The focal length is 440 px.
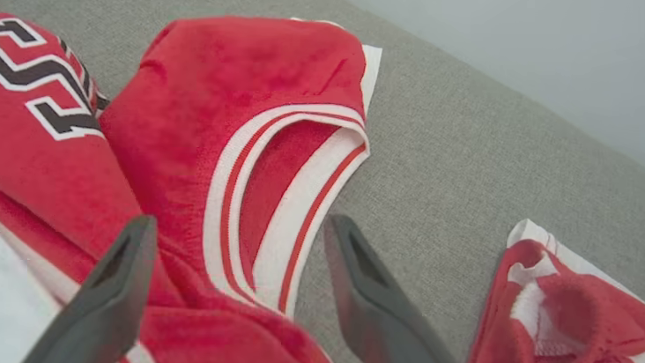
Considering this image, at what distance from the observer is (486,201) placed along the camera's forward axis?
24.4 cm

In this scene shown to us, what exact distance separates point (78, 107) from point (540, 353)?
0.617 feet

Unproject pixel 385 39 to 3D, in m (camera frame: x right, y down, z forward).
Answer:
(0.044, -0.102, 0.318)

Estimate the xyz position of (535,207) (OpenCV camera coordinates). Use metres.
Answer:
(0.114, 0.014, 0.254)

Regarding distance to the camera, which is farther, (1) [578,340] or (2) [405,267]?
(2) [405,267]

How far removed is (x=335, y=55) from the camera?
8.85 inches

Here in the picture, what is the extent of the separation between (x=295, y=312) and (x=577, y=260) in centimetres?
14.3

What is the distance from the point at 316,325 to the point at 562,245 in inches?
5.22

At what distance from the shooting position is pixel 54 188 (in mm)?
122

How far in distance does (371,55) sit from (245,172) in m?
0.15

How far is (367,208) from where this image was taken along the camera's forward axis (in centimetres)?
21.4

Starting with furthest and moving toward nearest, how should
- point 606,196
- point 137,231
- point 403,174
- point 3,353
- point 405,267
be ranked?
point 606,196
point 403,174
point 405,267
point 3,353
point 137,231

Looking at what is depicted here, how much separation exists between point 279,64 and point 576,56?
0.34 metres

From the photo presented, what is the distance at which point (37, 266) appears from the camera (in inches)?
4.97

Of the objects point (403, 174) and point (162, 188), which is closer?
point (162, 188)

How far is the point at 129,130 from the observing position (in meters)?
0.16

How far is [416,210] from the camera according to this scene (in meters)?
0.22

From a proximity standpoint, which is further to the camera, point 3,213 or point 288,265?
point 288,265

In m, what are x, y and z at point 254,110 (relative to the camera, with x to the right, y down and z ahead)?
(-0.031, -0.032, 0.192)

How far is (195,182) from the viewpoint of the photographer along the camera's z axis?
16.7cm

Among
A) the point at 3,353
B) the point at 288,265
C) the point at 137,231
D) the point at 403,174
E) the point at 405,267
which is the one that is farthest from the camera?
the point at 403,174

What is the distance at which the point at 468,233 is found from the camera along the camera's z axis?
225 mm

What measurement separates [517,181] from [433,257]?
85mm
